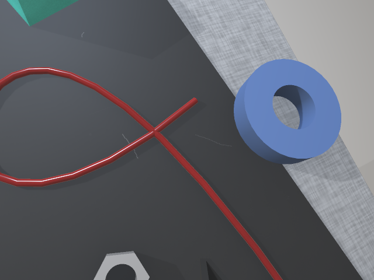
Prompt: Less than 10 inches from the camera: is that where the nut at pixel column 120, row 259 is? Return a boolean.
Response: true

Prompt: Any idea how far the surface at column 133, row 66 is from the nut at pixel column 120, row 259, in inches?
Response: 4.8 inches

Prompt: Please compute the straight-line distance between the surface at column 120, row 115 and the surface at column 363, row 171. (in inches)
Response: 52.3 inches

Prompt: the surface at column 363, row 171 further than 30 inches from cam
Return a boolean.
Response: true

